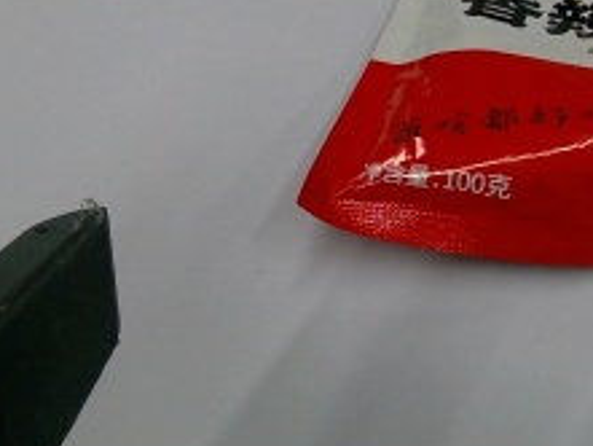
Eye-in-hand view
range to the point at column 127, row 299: 0.160 meters
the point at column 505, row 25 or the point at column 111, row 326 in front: The point at column 111, row 326
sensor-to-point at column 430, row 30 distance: 0.187 meters
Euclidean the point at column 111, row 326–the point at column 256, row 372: 0.057 meters
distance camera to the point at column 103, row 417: 0.144 meters
